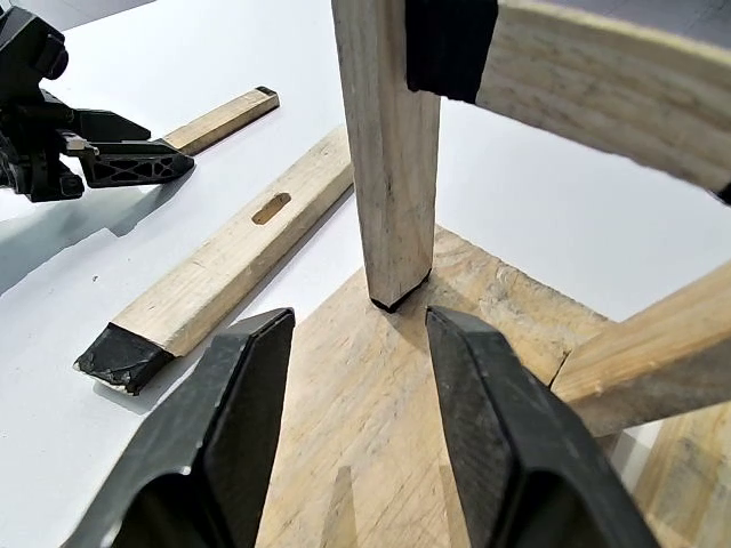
Given the spot at pixel 78,243 and the seat board at pixel 377,458, return the one closer to the camera.
A: the spot at pixel 78,243
B: the seat board at pixel 377,458
B: the seat board at pixel 377,458
Given the tilted leg at pixel 384,147 and the spot at pixel 38,389, return the one closer to the camera.
A: the spot at pixel 38,389
B: the tilted leg at pixel 384,147
B: the tilted leg at pixel 384,147
Given the spot at pixel 533,74 and the spot at pixel 54,403, return the one closer to the camera.
A: the spot at pixel 54,403
B: the spot at pixel 533,74
B: the spot at pixel 533,74
Given the spot at pixel 415,226 and the spot at pixel 271,217, return the one closer to the camera.
A: the spot at pixel 415,226
B: the spot at pixel 271,217
A: the spot at pixel 415,226
